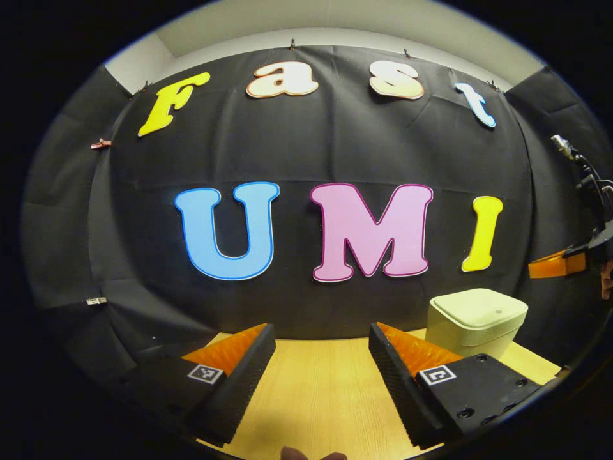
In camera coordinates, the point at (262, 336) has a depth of 11 cm.
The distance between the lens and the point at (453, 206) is 51 cm.
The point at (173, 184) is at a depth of 54 cm.
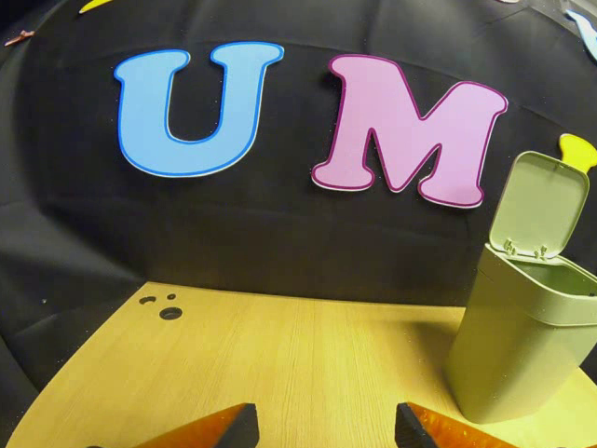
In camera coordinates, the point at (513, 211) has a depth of 39 cm.
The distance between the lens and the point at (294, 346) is 52 cm.
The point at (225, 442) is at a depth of 9 cm.
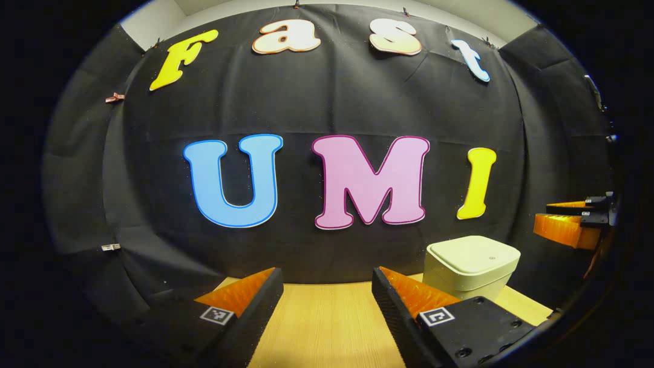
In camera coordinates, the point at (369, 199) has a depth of 55 cm.
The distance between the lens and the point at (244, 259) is 59 cm.
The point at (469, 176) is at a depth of 55 cm.
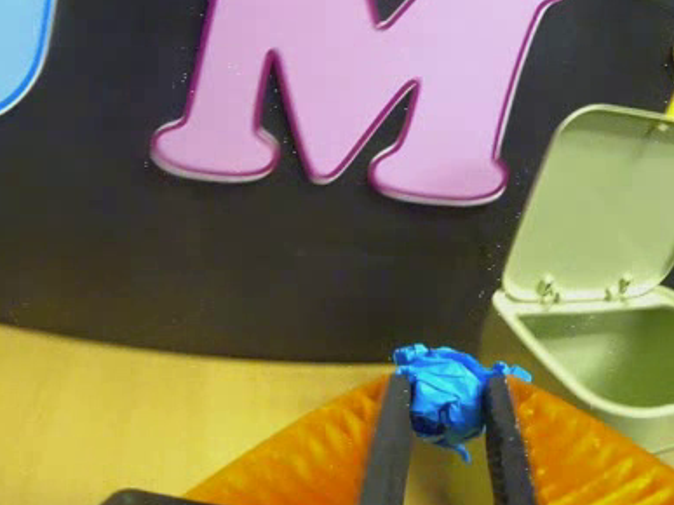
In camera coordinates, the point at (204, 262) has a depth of 57 cm.
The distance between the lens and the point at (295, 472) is 10 cm.
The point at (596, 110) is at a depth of 36 cm.
